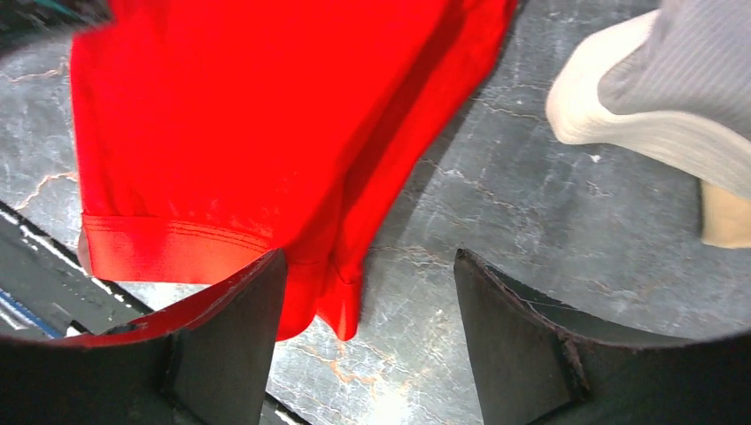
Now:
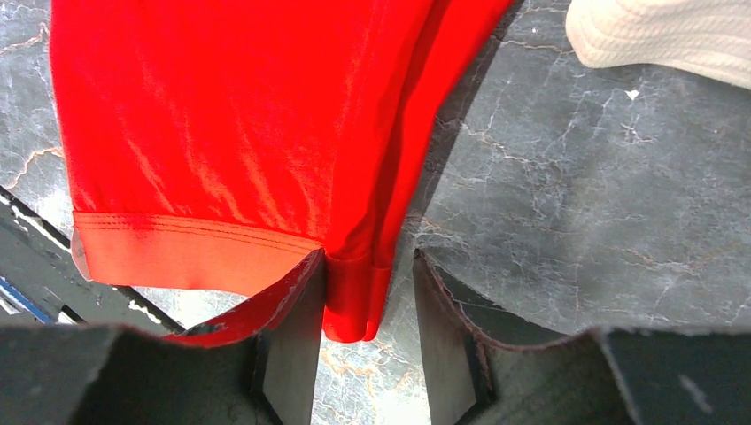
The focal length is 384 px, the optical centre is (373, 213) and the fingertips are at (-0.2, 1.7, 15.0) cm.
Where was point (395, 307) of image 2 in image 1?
[398, 324]
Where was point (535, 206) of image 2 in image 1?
[518, 243]
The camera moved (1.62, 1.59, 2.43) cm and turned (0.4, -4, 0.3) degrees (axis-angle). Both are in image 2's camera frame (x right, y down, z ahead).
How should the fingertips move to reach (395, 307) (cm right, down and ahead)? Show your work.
Same point in image 1: (398, 324)
Lens distortion: small
Without the rotation = (398, 324) rotated by (-0.4, 4, -0.3) degrees = (426, 328)
Parallax in x = 426 - 395 = 31 px
Pixels from centre = 426 - 373 = 53 px
Depth = (focal length * move right - pixels from centre * move ahead) / parallax = (384 * 1.62 - 53 * 2.43) / 31 = (622.08 - 128.79) / 31 = 493.29 / 31 = 15.9 cm
Right of the camera = (x - centre x) * depth / focal length = (395 - 373) * 15.9 / 384 = 0.9 cm
Down from the camera = (y - centre y) * depth / focal length = (307 - 213) * 15.9 / 384 = 3.9 cm
Offset = (right, down, depth) - fingertips = (0.9, 3.9, 15.9) - (-0.2, 1.7, 15.0) = (1.1, 2.2, 0.9) cm
Would closing now pinch that exact spot? no
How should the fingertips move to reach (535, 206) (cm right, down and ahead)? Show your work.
Same point in image 1: (518, 243)
Lens distortion: small
Without the rotation = (518, 243) rotated by (-0.4, 4, -0.3) degrees = (550, 246)
Parallax in y = 246 - 206 = 40 px
Pixels from centre = 246 - 213 = 33 px
Depth = (focal length * move down - pixels from centre * move ahead) / parallax = (384 * 1.59 - 33 * 2.43) / 40 = (610.56 - 80.19) / 40 = 530.37 / 40 = 13.3 cm
Right of the camera = (x - centre x) * depth / focal length = (535 - 373) * 13.3 / 384 = 5.6 cm
Down from the camera = (y - centre y) * depth / focal length = (206 - 213) * 13.3 / 384 = -0.2 cm
Offset = (right, down, depth) - fingertips = (5.6, -0.2, 13.3) - (-0.2, 1.7, 15.0) = (5.8, -1.9, -1.7) cm
Would closing now pinch that exact spot? no
